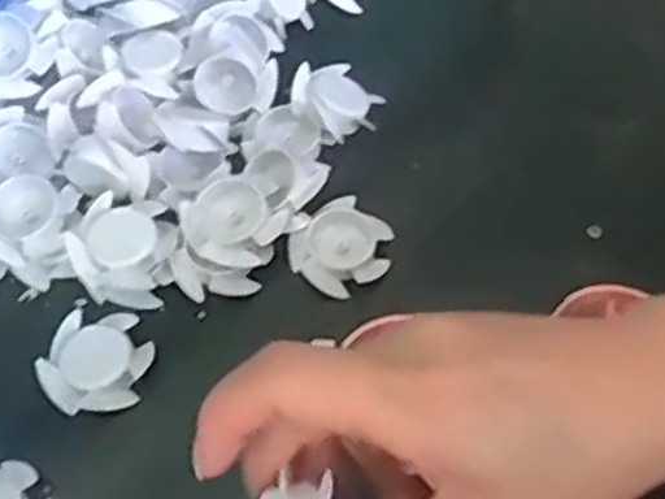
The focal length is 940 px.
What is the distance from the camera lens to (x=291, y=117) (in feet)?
1.34

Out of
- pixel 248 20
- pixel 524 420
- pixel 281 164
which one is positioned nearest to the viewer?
pixel 524 420

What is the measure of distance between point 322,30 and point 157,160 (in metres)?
0.11

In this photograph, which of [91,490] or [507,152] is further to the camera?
[507,152]

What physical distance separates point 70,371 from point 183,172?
3.89 inches

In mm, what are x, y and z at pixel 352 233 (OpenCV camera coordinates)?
(8, -7, 393)

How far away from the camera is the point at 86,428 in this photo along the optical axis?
0.36 metres

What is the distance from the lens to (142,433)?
358 mm

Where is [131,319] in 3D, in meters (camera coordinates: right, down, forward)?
(-0.078, 0.027, 0.369)

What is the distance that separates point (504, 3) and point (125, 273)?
0.766 feet

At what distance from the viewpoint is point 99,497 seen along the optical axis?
0.35 m

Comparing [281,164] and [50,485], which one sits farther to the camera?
[281,164]

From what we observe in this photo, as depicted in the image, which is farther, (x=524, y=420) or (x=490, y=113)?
(x=490, y=113)

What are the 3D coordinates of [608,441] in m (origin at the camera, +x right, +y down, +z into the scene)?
(0.074, 0.051, 0.248)

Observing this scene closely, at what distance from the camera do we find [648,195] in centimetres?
41.2

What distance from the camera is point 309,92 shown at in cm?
40.5

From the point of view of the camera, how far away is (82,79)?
0.40m

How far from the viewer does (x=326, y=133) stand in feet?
1.33

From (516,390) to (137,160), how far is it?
0.21 meters

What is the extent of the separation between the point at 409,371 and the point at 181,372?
6.10 inches

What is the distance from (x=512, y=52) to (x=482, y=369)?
245 mm

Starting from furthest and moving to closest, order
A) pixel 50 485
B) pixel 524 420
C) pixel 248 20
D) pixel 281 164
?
1. pixel 248 20
2. pixel 281 164
3. pixel 50 485
4. pixel 524 420

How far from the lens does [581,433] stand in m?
0.25
